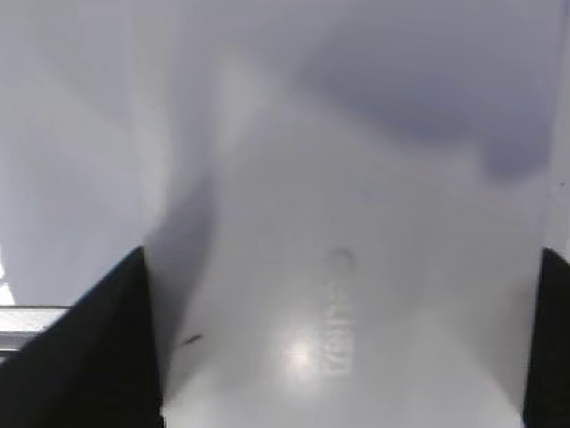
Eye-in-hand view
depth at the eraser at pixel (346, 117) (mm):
93
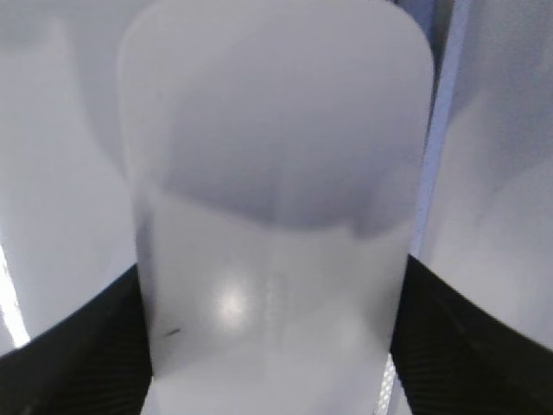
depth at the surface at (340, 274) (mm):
99
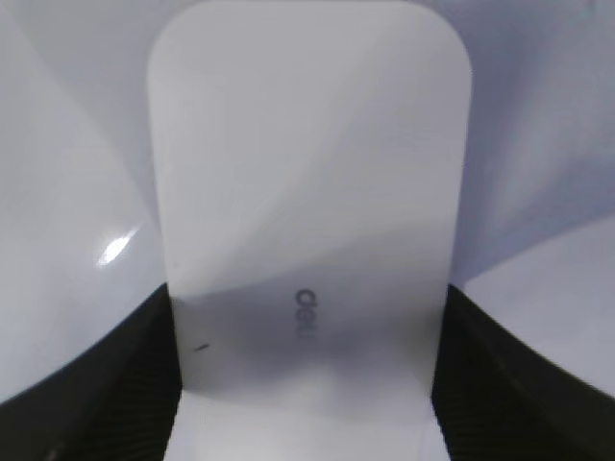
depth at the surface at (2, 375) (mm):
179
